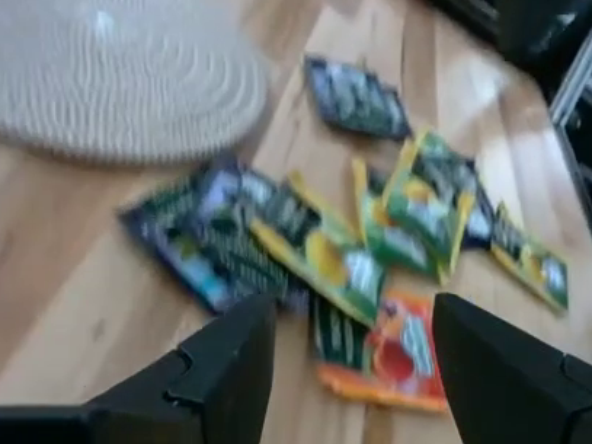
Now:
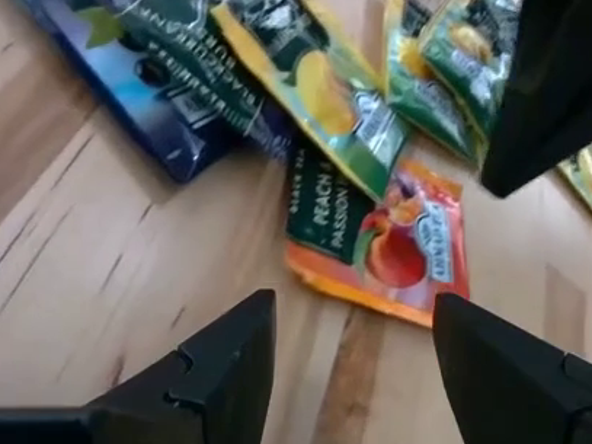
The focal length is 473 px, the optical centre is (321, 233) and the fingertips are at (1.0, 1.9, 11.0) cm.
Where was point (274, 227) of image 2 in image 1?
[307, 356]
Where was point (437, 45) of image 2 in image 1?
[395, 198]
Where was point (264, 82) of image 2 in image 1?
[286, 261]
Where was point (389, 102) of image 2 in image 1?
[368, 250]
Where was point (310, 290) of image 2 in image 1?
[337, 396]
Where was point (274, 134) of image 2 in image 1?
[298, 295]
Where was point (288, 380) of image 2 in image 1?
out of view
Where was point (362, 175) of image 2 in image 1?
[358, 311]
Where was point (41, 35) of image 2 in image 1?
[153, 260]
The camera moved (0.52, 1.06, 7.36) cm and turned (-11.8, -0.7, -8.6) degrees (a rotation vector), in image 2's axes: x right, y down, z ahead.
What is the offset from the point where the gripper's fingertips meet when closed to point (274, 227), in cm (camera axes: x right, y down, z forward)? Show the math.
Match in image 1: (307, 356)
Lens distortion: small
Corrected for the turn = (307, 356) rotated by (11.8, 0.7, 8.6) degrees = (303, 253)
Disparity in x = 303 - 274 = 29 px
Pixels from centre = 303 - 321 = -18 px
Depth = (focal length * move right - pixels from centre * move ahead) / disparity = (473 * 0.52 - (-18) * 7.36) / 29 = (245.96 - (-132.48)) / 29 = 378.44 / 29 = 13.0 cm
Right of the camera = (x - centre x) * depth / focal length = (274 - 321) * 13.0 / 473 = -1.3 cm
Down from the camera = (y - centre y) * depth / focal length = (227 - 233) * 13.0 / 473 = -0.2 cm
Offset = (right, down, depth) - fingertips = (-1.3, -0.2, 13.0) - (1.0, 1.9, 11.0) = (-2.3, -2.1, 2.0) cm
Would closing now pinch that exact spot? no
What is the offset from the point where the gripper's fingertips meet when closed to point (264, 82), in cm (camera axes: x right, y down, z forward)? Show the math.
Match in image 1: (286, 261)
Lens distortion: small
Corrected for the turn = (286, 261) rotated by (11.8, 0.7, 8.6) degrees = (295, 158)
Disparity in y = 158 - 82 = 76 px
Pixels from centre = 158 - 233 = -75 px
Depth = (focal length * move down - pixels from centre * move ahead) / disparity = (473 * 1.06 - (-75) * 7.36) / 76 = (501.38 - (-552)) / 76 = 1053.38 / 76 = 13.9 cm
Right of the camera = (x - centre x) * depth / focal length = (264 - 321) * 13.9 / 473 = -1.7 cm
Down from the camera = (y - centre y) * depth / focal length = (82 - 233) * 13.9 / 473 = -4.4 cm
Offset = (right, down, depth) - fingertips = (-1.7, -4.4, 13.9) - (1.0, 1.9, 11.0) = (-2.7, -6.3, 2.9) cm
Would closing now pinch that exact spot? no
